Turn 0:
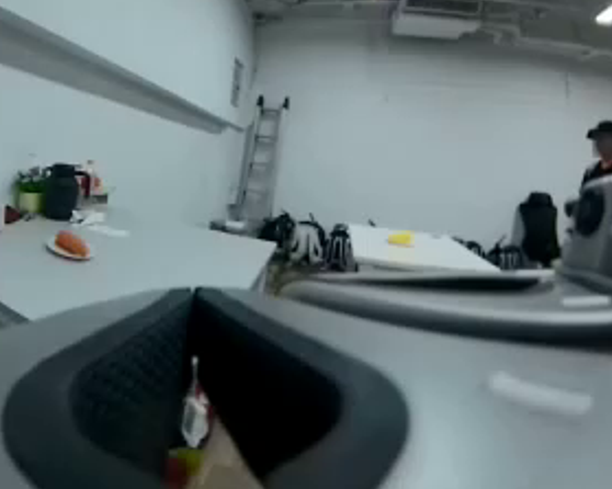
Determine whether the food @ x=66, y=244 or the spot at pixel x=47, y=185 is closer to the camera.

the food @ x=66, y=244

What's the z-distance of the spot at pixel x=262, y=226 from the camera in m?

3.79 m

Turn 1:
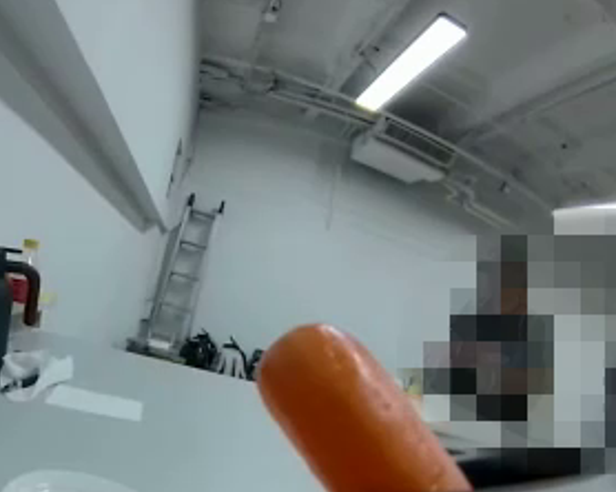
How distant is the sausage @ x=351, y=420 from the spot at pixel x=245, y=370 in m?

3.31 m

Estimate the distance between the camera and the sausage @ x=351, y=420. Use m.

0.10 m

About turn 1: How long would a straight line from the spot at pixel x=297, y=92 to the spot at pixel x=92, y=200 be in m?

2.69 m

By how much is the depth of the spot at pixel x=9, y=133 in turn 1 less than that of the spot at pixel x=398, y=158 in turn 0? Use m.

3.47 m

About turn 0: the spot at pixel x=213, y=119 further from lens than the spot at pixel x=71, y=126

yes

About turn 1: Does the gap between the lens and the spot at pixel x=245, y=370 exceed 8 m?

no

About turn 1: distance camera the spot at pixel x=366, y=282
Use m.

4.21 m

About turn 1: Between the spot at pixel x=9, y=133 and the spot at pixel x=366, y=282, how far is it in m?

3.91 m

